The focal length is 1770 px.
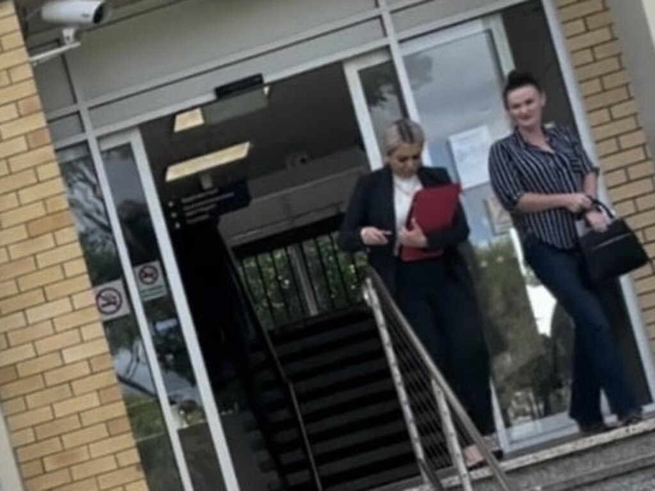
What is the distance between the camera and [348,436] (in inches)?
519

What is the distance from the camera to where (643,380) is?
9000 millimetres

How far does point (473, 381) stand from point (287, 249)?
10002 mm

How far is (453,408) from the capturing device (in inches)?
253

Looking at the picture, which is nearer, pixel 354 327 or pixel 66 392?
pixel 66 392

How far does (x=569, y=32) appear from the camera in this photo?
9031 millimetres

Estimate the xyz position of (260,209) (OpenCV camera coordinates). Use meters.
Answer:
(-0.65, -0.35, 16.97)

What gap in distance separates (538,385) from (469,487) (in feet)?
7.73

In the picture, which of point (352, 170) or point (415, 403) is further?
point (352, 170)

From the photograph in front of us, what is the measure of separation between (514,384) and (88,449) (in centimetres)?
237

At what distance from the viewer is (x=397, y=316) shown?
7.30 metres

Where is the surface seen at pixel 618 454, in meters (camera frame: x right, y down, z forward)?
(1.24, 0.89, 7.55)

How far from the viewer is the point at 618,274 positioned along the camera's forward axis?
7.72 metres

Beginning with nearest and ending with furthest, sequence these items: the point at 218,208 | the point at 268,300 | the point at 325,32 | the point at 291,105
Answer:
the point at 325,32
the point at 291,105
the point at 218,208
the point at 268,300

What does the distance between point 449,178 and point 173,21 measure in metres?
1.88

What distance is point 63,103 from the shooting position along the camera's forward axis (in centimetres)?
927

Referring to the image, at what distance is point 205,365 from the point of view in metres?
9.95

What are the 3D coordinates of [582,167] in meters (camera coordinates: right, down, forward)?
(1.14, -0.35, 7.94)

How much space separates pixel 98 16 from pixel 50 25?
818 millimetres

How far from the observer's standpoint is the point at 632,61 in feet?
28.6

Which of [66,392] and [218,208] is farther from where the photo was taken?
[218,208]

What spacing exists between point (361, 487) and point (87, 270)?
470 centimetres

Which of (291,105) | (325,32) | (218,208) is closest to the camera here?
(325,32)
